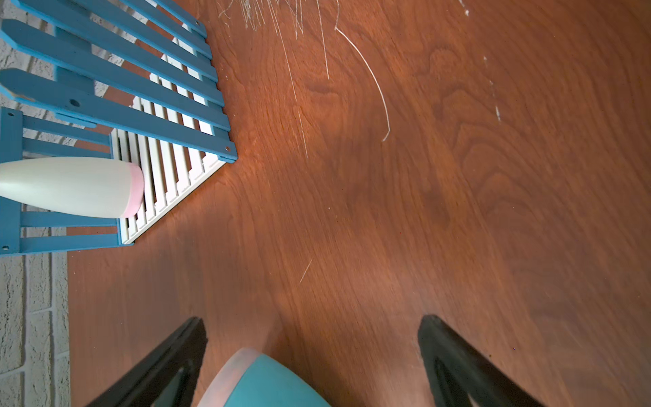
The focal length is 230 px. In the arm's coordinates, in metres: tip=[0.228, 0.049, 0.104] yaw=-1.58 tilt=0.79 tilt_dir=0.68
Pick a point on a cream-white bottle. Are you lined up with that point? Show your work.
Cream-white bottle: pixel (75, 185)
Spot straight below the gripper: (383, 283)
Error right in the image ≈ -0.381 m
Error up in the image ≈ 0.090 m
Image right, in the arm's axes = (cos(yaw), sin(yaw)) = (cos(-1.58), sin(-1.58)) = (-0.009, -1.000)
Image up, in the arm's axes = (-sin(yaw), cos(yaw)) = (1.000, -0.009)
Move = error right × image right + error up × image up = -0.381 × (-0.009, -1.000) + 0.090 × (1.000, -0.009) = (0.093, 0.380) m
New position = tip + move = (0.228, 0.049) + (0.093, 0.380) = (0.321, 0.429) m
Distance to move = √(0.093² + 0.380²) = 0.391 m
Lined up (within 0.02 m)? 0.391 ≥ 0.02, so no
